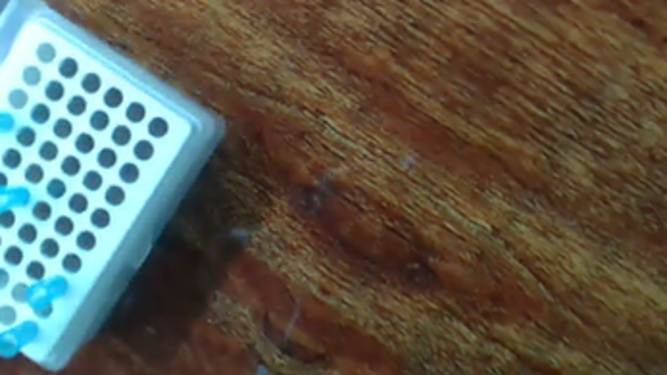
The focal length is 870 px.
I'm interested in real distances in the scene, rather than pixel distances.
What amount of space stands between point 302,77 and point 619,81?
0.136m

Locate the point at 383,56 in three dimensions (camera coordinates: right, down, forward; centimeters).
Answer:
(2.2, -5.7, 38.2)

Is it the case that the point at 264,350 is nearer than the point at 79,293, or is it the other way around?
the point at 79,293

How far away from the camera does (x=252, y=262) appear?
39.0 centimetres

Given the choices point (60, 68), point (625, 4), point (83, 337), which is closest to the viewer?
point (60, 68)

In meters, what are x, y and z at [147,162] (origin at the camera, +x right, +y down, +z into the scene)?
(-0.072, -0.010, 0.331)

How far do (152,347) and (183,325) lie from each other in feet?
0.057

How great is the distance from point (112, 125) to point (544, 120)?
18.4 cm

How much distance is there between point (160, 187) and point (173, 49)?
0.262 feet

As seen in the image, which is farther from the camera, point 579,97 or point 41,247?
point 579,97

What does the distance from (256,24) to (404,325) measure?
14.9 centimetres

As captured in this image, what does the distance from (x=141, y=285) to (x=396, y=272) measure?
0.380 ft

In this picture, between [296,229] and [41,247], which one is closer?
[41,247]

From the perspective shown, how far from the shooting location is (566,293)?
0.387 meters

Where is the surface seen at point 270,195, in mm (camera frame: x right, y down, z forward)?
(-28, 3, 388)

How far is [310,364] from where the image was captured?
0.392 metres

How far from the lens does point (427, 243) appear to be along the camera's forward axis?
1.270 feet

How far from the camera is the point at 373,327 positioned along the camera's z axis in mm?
390

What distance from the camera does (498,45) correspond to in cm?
38.0

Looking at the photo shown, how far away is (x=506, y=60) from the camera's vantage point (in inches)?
14.99

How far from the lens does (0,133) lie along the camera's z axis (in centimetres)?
33.1

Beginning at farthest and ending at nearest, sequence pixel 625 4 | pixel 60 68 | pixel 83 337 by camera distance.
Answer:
pixel 625 4, pixel 83 337, pixel 60 68

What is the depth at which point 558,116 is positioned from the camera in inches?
15.03
